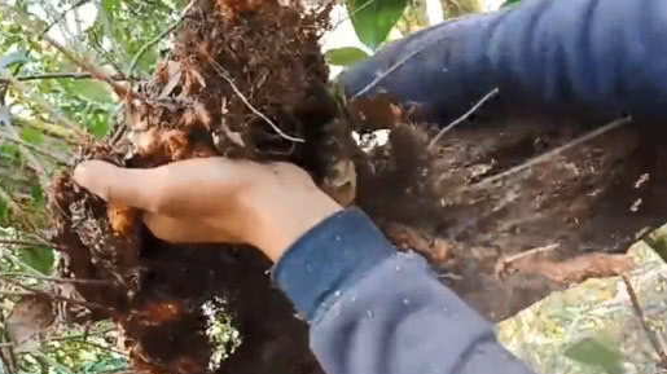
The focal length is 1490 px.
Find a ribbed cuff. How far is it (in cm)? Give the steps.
Location: (329, 260)
Edge pixels: (286, 295), (374, 225)
Size in the image = √((374 − 286)² + (295 − 225)²) = 112 px
Real size ≈ 7.6 cm
Distance = focal length × real size / size in the image = 1490 × 7.6 / 112 = 101.1 cm
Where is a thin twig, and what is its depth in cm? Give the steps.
Location: (552, 154)
Edge pixels: (469, 187), (631, 117)
Size in the image = √((631 − 469)² + (187 − 117)²) = 176 px
Real size ≈ 14.5 cm
Distance = focal length × real size / size in the image = 1490 × 14.5 / 176 = 122.8 cm
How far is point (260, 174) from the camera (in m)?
1.052
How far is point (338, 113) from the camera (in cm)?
110.6
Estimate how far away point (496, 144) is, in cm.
123.2
